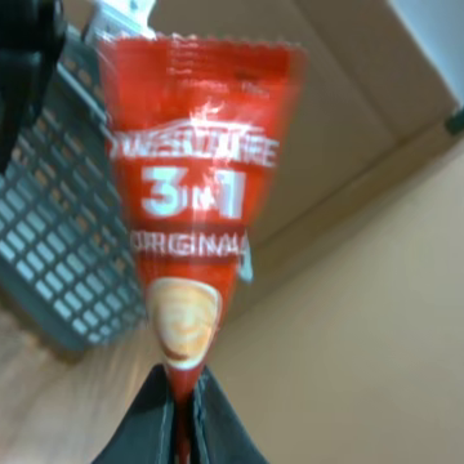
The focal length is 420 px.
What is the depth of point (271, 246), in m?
0.993
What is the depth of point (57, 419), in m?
0.507
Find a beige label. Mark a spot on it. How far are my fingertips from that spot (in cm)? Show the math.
Where the fingertips would meet: at (182, 384), depth ≈ 9.5 cm
Beige label: at (182, 300), depth ≈ 7.6 cm
Forward = object depth − fingertip depth = 7.6 − 9.5 = -1.9 cm
Right of the fingertips ≈ 0.0 cm
Down from the fingertips ≈ -2.2 cm
Distance = √(forward² + right² + down²) = √((-1.9)² + 0.0² + (-2.2)²) = 2.9 cm
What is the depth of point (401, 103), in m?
0.876
